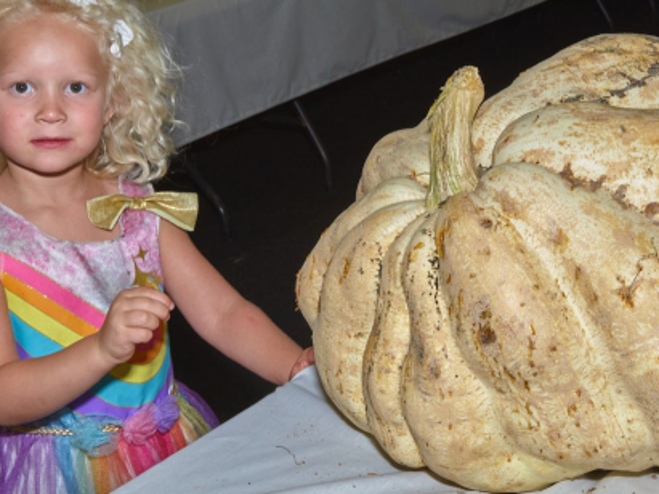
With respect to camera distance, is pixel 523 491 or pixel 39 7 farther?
pixel 39 7

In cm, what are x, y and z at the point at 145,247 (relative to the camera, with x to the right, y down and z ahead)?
(-30, 0, 159)

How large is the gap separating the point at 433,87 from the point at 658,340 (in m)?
3.94

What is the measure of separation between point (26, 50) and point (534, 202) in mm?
799

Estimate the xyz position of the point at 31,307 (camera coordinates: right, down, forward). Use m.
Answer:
(-0.45, 0.09, 1.52)

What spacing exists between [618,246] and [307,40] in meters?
2.70

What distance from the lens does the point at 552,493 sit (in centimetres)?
108

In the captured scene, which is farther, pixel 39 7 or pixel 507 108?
pixel 39 7

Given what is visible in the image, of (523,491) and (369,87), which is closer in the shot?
(523,491)

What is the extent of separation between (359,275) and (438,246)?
0.13 metres

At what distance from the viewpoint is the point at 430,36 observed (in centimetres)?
394

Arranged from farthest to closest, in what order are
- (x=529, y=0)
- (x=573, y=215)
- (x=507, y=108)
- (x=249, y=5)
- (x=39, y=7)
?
(x=529, y=0), (x=249, y=5), (x=39, y=7), (x=507, y=108), (x=573, y=215)

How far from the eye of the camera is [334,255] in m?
1.15

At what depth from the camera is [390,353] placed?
1068mm

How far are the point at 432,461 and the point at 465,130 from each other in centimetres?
36

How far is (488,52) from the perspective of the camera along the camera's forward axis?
17.0 feet

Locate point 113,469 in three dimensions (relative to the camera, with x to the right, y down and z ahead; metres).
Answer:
(-0.34, 0.35, 1.58)

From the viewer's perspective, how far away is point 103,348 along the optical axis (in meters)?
1.23

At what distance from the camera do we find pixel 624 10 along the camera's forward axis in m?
5.62

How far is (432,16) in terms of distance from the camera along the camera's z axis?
153 inches

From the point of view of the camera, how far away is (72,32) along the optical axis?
144cm

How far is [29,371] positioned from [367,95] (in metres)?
3.60

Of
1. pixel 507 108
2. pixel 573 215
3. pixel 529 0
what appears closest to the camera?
pixel 573 215
